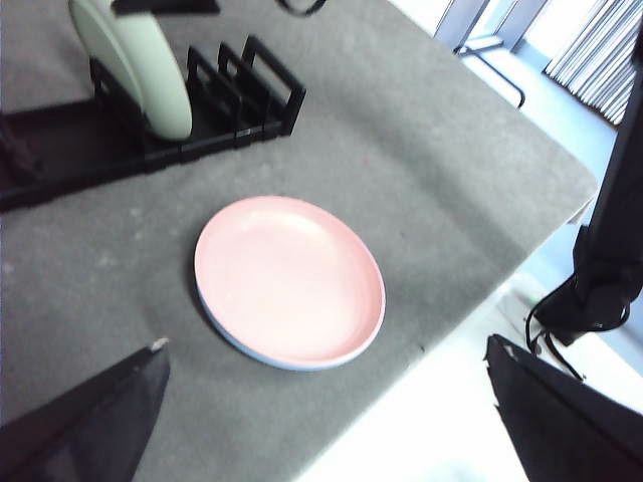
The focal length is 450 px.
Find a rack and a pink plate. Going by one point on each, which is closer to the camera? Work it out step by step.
Rack: pixel (231, 100), depth: about 55.8 cm
Pink plate: pixel (285, 277), depth: about 48.7 cm
Depths: 48.7 < 55.8
Closer to the camera: pink plate
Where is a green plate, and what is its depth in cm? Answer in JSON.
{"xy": [140, 61], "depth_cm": 38.5}
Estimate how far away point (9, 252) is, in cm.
40.8
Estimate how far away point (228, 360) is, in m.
0.419
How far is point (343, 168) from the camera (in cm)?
64.4
